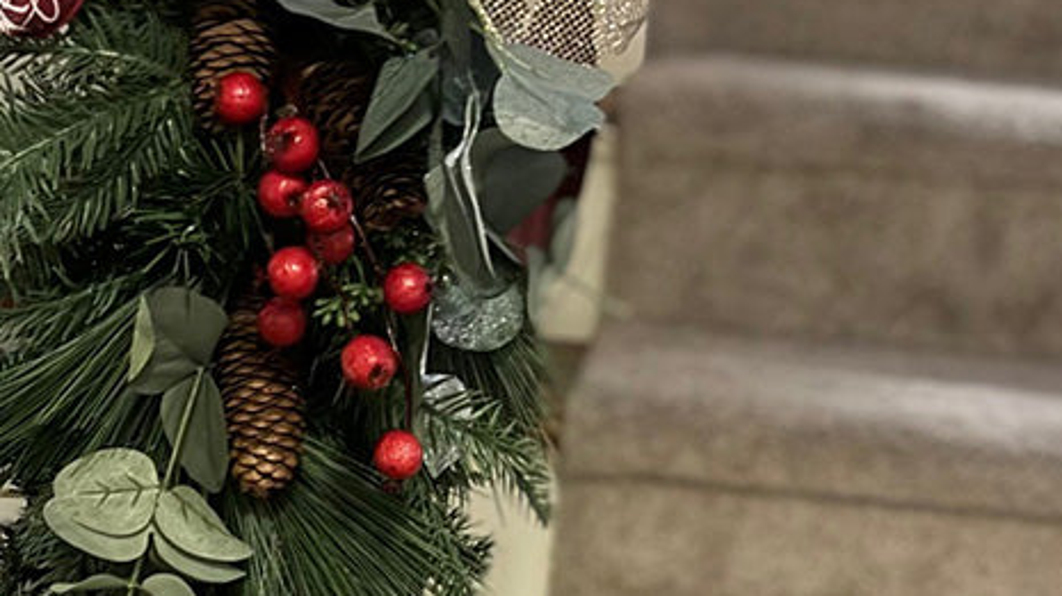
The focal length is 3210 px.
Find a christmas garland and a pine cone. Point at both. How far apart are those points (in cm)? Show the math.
Christmas garland: pixel (211, 341), depth ≈ 120.6 cm
Pine cone: pixel (259, 409), depth ≈ 121.7 cm
Difference in the image plane ≈ 3.2 cm
Depth difference = 121.7 - 120.6 = 1.1 cm
Straight-line distance = √(difference in the image plane² + depth difference²) = √(3.2² + 1.1²) = 3.4 cm
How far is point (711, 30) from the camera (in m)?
2.256
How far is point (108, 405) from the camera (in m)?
1.207
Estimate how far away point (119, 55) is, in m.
1.201
